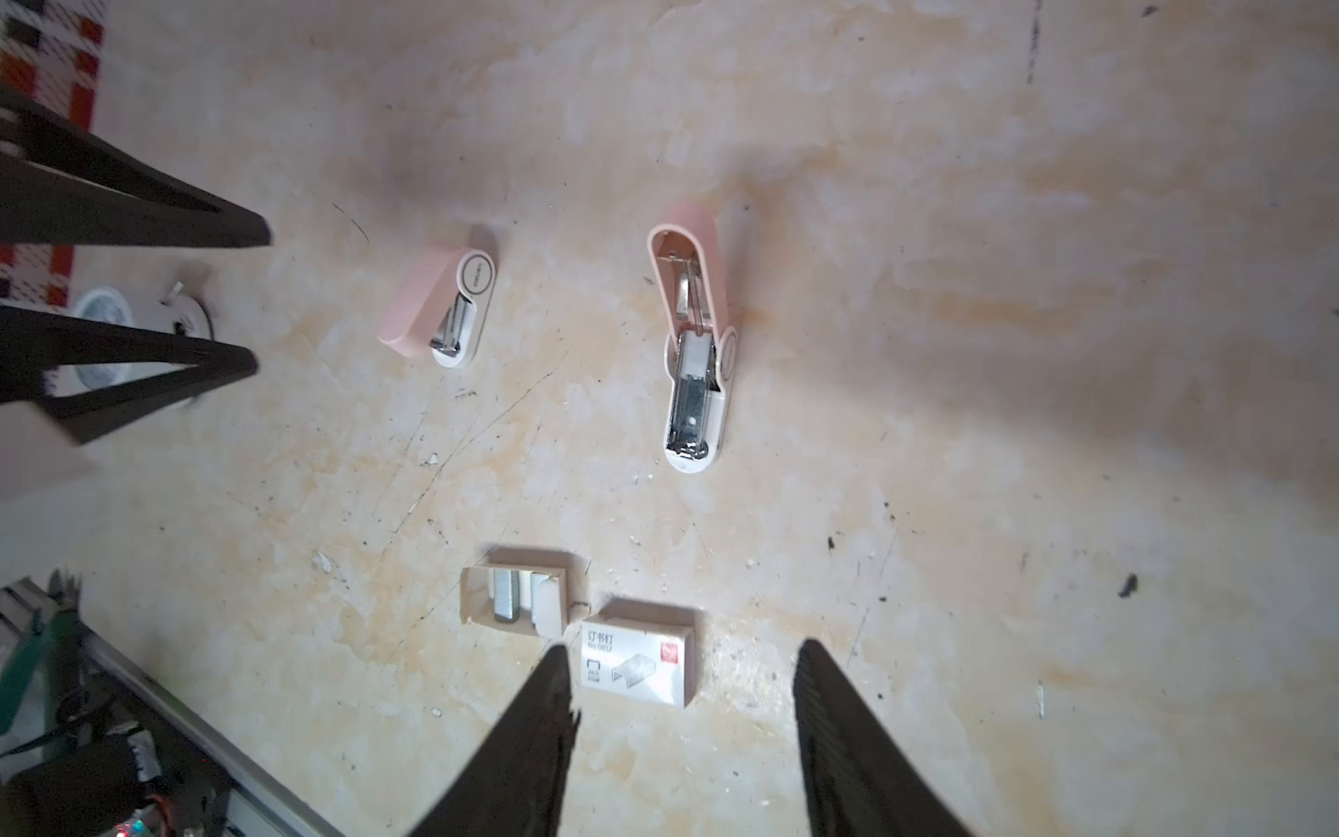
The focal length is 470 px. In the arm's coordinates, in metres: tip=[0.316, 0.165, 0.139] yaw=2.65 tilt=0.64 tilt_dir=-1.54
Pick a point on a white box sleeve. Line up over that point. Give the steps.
White box sleeve: pixel (636, 664)
Where the gripper would land: (772, 549)
Error right in the image ≈ -0.063 m
Error up in the image ≈ -0.052 m
Image right, in the arm's axes = (cos(yaw), sin(yaw)) = (cos(2.65), sin(2.65)) = (-0.882, 0.472)
Image up, in the arm's axes = (-sin(yaw), cos(yaw)) = (-0.472, -0.882)
Move = error right × image right + error up × image up = -0.063 × (-0.882, 0.472) + (-0.052) × (-0.472, -0.882) = (0.080, 0.016) m
Goal = tip + move = (0.316, 0.165) + (0.080, 0.016) = (0.396, 0.181) m
Distance to move = √(0.080² + 0.016²) = 0.082 m
Lined up before the move (within 0.02 m)? 0.082 ≥ 0.02, so no
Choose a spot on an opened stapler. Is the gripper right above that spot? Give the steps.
Opened stapler: pixel (692, 347)
Where the gripper would land: (772, 549)
Error right in the image ≈ -0.030 m
Error up in the image ≈ 0.085 m
Image right, in the arm's axes = (cos(yaw), sin(yaw)) = (cos(2.65), sin(2.65)) = (-0.882, 0.472)
Image up, in the arm's axes = (-sin(yaw), cos(yaw)) = (-0.472, -0.882)
Move = error right × image right + error up × image up = -0.030 × (-0.882, 0.472) + 0.085 × (-0.472, -0.882) = (-0.014, -0.089) m
Goal = tip + move = (0.316, 0.165) + (-0.014, -0.089) = (0.302, 0.076) m
Distance to move = √((-0.014)² + (-0.089)²) = 0.090 m
Lined up (within 0.02 m)? 0.090 ≥ 0.02, so no
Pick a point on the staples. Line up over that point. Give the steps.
Staples: pixel (507, 598)
Where the gripper would land: (772, 549)
Error right in the image ≈ -0.146 m
Error up in the image ≈ -0.033 m
Image right, in the arm's axes = (cos(yaw), sin(yaw)) = (cos(2.65), sin(2.65)) = (-0.882, 0.472)
Image up, in the arm's axes = (-sin(yaw), cos(yaw)) = (-0.472, -0.882)
Move = error right × image right + error up × image up = -0.146 × (-0.882, 0.472) + (-0.033) × (-0.472, -0.882) = (0.144, -0.040) m
Goal = tip + move = (0.316, 0.165) + (0.144, -0.040) = (0.460, 0.125) m
Distance to move = √(0.144² + (-0.040)²) = 0.149 m
Lined up before the move (within 0.02 m)? 0.149 ≥ 0.02, so no
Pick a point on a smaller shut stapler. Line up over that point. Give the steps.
Smaller shut stapler: pixel (437, 305)
Where the gripper would land: (772, 549)
Error right in the image ≈ -0.168 m
Error up in the image ≈ 0.115 m
Image right, in the arm's axes = (cos(yaw), sin(yaw)) = (cos(2.65), sin(2.65)) = (-0.882, 0.472)
Image up, in the arm's axes = (-sin(yaw), cos(yaw)) = (-0.472, -0.882)
Move = error right × image right + error up × image up = -0.168 × (-0.882, 0.472) + 0.115 × (-0.472, -0.882) = (0.094, -0.181) m
Goal = tip + move = (0.316, 0.165) + (0.094, -0.181) = (0.410, -0.016) m
Distance to move = √(0.094² + (-0.181)²) = 0.204 m
Lined up before the move (within 0.02 m)? 0.204 ≥ 0.02, so no
